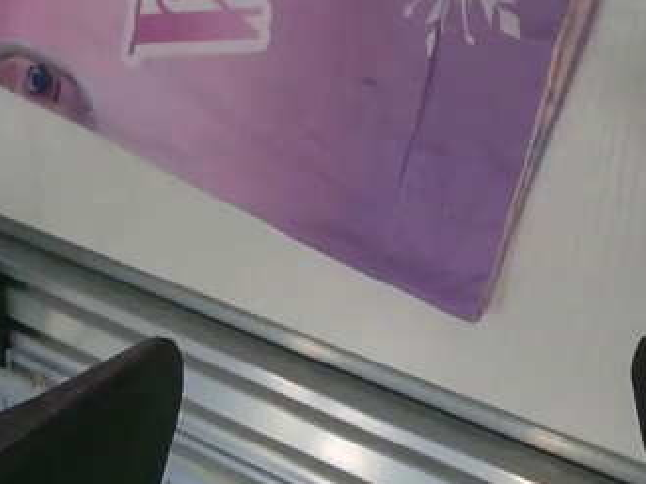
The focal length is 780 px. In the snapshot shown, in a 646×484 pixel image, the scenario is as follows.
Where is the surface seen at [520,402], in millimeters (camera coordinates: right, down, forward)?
(83, 67, 319)

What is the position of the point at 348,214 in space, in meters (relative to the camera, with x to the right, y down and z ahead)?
(0.012, -0.012, 0.332)

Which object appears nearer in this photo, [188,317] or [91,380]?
[91,380]

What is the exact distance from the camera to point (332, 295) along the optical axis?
1.158 ft

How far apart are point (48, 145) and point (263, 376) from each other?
16.5 cm

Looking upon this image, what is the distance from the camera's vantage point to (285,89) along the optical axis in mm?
329

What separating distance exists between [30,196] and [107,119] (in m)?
0.088

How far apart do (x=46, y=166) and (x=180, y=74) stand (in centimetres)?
11.6

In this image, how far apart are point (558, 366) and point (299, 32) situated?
0.170 m

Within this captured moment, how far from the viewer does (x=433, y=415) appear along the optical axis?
351 mm

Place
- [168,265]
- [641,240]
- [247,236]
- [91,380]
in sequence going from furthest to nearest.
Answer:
[168,265] → [247,236] → [641,240] → [91,380]

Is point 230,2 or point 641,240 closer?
point 641,240

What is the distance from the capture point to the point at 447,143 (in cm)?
29.6

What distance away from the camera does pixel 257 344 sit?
398 millimetres

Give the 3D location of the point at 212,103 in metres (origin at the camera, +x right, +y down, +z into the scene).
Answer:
(-0.048, -0.061, 0.353)

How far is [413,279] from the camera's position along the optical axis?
12.72 inches

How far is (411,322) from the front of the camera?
0.334 metres

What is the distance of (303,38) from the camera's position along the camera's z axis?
316 millimetres

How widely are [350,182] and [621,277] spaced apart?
0.117 metres

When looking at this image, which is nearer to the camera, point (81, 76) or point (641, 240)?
point (641, 240)

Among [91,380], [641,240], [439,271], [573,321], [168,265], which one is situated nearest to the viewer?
[91,380]

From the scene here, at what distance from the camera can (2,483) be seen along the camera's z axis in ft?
0.292

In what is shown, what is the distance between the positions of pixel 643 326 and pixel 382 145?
0.406 ft
